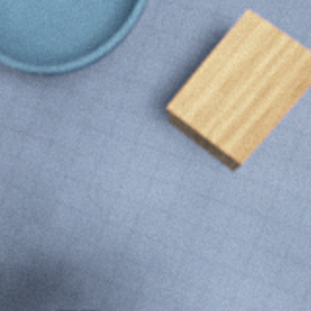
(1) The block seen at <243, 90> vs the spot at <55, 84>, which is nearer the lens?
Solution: block seen at <243, 90>
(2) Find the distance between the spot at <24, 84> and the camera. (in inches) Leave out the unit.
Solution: 8.8
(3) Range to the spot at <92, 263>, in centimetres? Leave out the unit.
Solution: 20.6
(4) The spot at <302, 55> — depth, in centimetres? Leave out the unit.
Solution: 19.4
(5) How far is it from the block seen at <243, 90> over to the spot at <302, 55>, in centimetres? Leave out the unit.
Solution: 2.5
